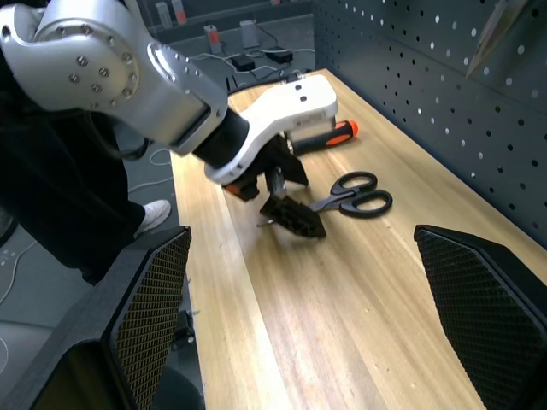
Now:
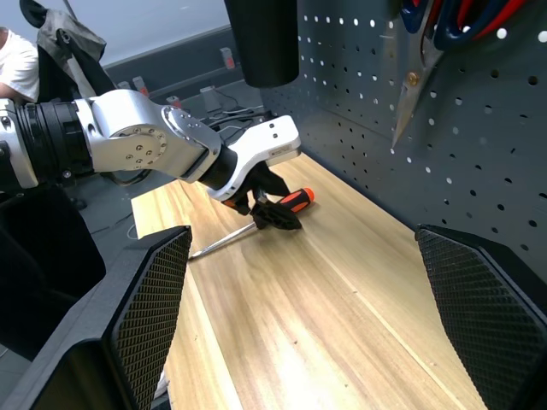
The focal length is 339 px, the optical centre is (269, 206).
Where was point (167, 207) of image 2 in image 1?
hidden
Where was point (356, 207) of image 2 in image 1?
[401, 149]
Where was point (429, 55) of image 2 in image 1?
out of view
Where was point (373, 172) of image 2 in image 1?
[428, 113]
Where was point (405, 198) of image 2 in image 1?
[460, 143]
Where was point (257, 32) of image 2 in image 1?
out of view
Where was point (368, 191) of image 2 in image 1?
[417, 134]
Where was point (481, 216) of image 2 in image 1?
out of view
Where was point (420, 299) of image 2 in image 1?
hidden
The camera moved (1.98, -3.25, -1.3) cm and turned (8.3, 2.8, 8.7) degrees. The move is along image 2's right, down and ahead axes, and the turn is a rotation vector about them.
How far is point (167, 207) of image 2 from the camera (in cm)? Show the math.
Match in image 1: hidden, so can't triangulate
Depth by eye ≈ 55.7 cm
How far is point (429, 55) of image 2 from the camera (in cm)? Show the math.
Match in image 1: out of view, so can't triangulate
Depth by eye ≈ 23.4 cm
